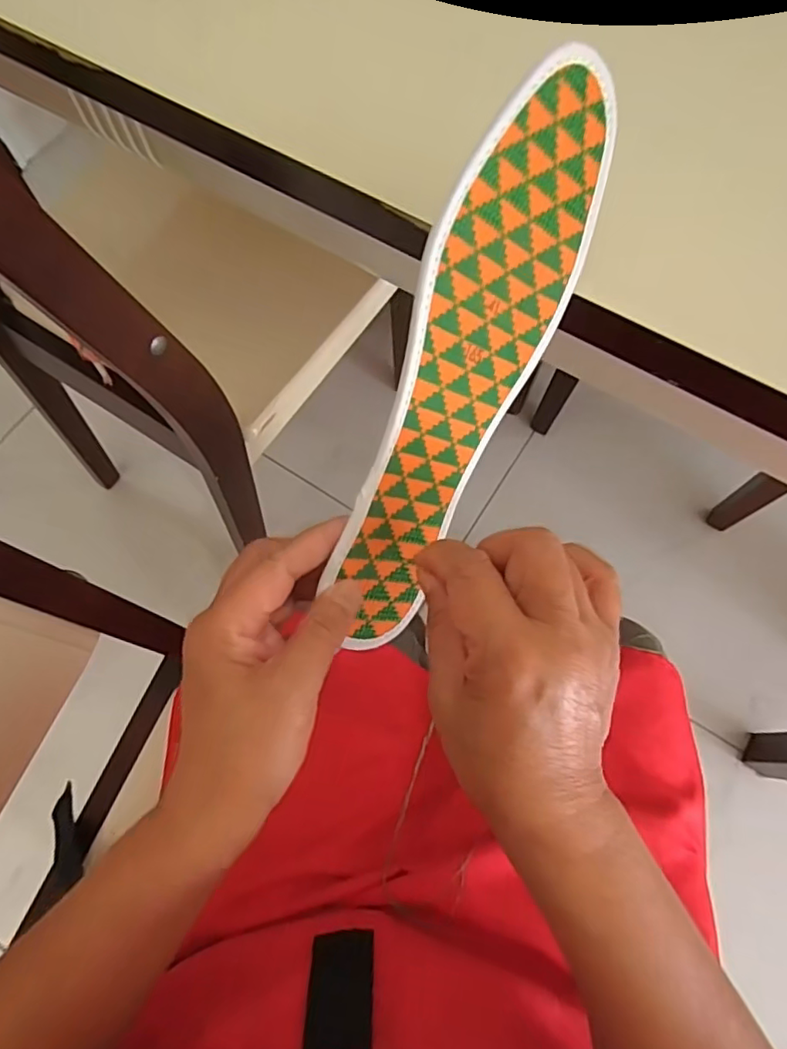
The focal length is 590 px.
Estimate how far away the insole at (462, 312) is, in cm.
24.7
